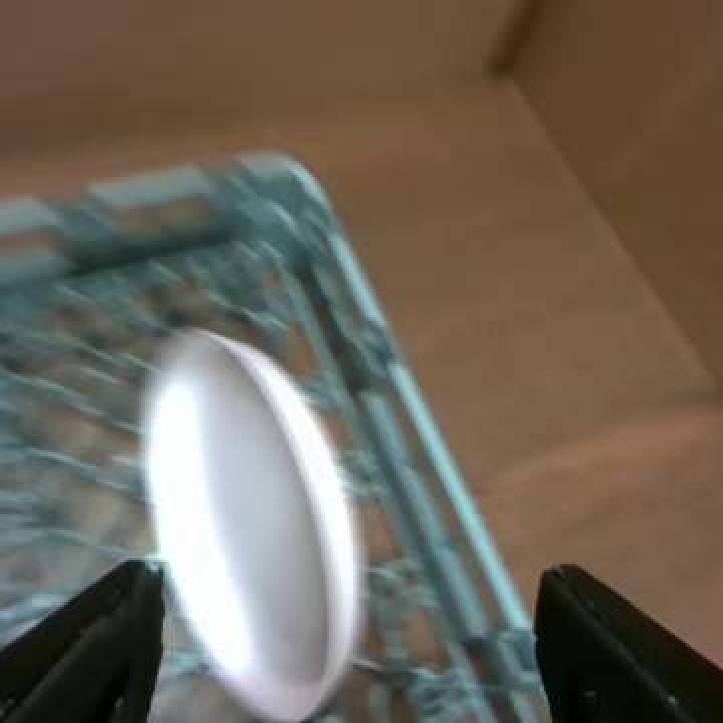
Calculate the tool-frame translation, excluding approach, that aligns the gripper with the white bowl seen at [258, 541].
4.7 cm left, then 15.0 cm down

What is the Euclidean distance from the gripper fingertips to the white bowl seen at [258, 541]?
24.7 cm

